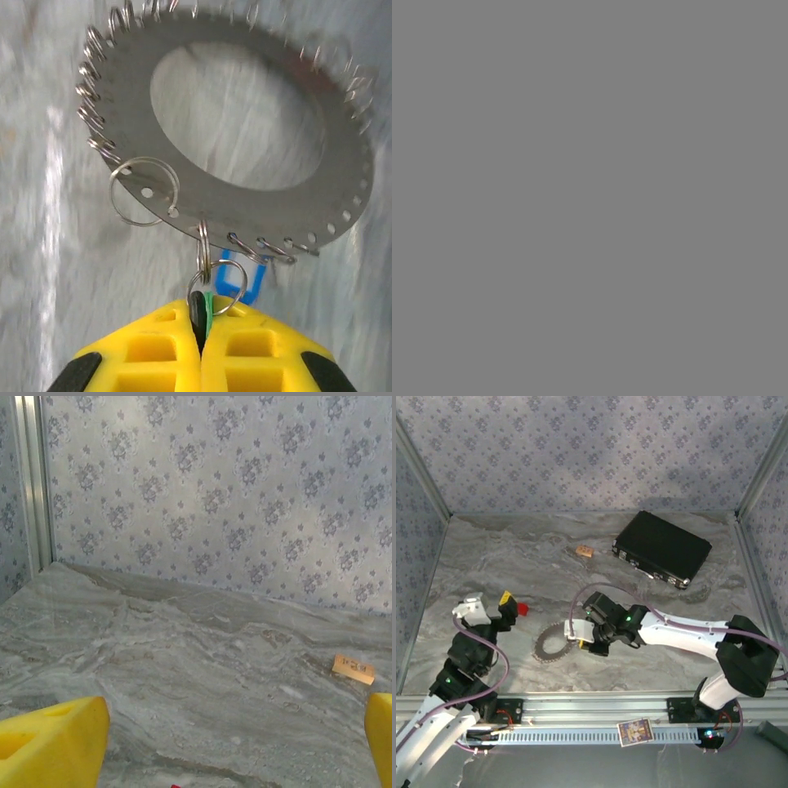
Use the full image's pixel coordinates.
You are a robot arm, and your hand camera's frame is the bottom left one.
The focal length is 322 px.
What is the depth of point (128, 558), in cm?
64.9
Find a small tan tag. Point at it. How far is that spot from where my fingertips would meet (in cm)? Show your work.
Where the fingertips would meet: pixel (235, 713), depth ~ 9.3 cm
Small tan tag: pixel (353, 669), depth ~ 47.8 cm
Ahead = object depth - fingertip depth = 47.8 - 9.3 = 38.5 cm
Right of the fingertips ~ 18.1 cm
Down from the fingertips ~ 8.0 cm
Straight-line distance = sqrt(ahead**2 + right**2 + down**2) = sqrt(38.5**2 + 18.1**2 + 8.0**2) = 43.3 cm
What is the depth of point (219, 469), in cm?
57.0
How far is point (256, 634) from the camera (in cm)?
53.1
